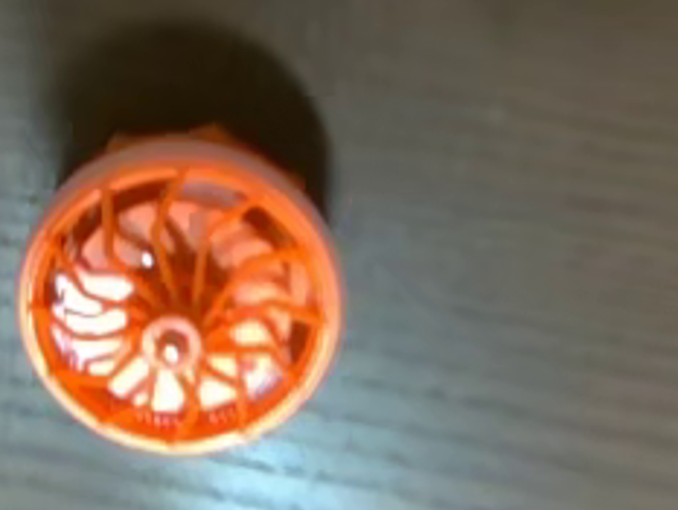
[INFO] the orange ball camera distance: 5.6 inches
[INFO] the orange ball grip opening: 1.9 inches
